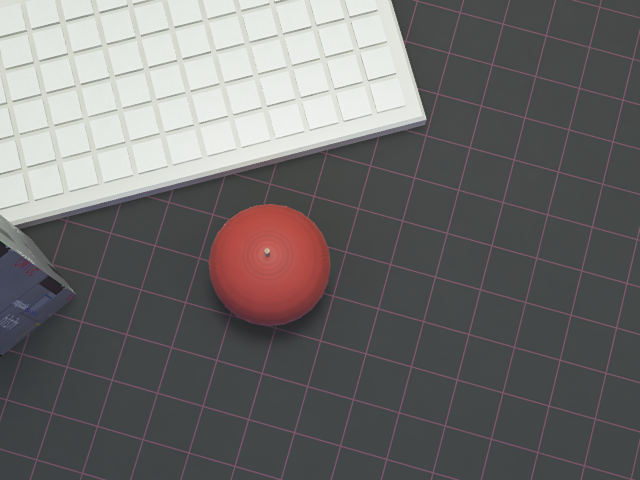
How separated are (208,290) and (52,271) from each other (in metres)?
0.084

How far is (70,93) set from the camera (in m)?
0.610

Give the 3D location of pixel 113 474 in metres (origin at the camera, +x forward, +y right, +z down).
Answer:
(0.587, -0.108, 0.123)

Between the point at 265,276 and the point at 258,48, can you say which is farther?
the point at 258,48

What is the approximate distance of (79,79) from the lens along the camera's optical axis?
2.005 feet

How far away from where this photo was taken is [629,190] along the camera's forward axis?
619mm

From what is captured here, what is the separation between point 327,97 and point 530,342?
0.172 m

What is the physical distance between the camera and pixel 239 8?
0.623 meters

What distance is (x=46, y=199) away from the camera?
1.972 feet

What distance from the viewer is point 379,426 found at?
0.593 meters

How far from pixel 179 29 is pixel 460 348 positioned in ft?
0.764

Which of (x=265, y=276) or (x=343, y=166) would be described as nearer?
(x=265, y=276)

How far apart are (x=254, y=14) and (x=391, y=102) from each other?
0.297 ft

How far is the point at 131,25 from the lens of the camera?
61.7cm

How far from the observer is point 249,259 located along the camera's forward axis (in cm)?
55.2

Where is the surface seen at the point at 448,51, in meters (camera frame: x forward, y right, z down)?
(0.634, 0.073, -0.106)

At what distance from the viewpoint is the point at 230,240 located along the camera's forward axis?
55.9cm

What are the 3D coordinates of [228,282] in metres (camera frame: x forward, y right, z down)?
(0.558, -0.045, 0.021)

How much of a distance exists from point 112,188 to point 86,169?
1.7 centimetres

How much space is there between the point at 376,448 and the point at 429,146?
168 millimetres
